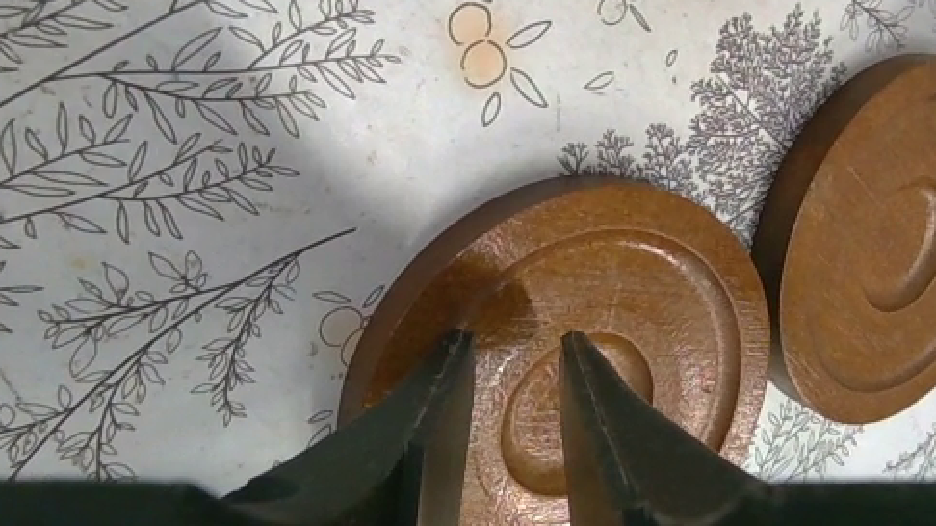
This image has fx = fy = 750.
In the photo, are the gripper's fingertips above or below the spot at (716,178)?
below
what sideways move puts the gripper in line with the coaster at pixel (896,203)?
right: 10.7 centimeters
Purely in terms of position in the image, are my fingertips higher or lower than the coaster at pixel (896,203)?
lower
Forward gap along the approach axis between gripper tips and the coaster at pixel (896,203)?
6.3 centimeters
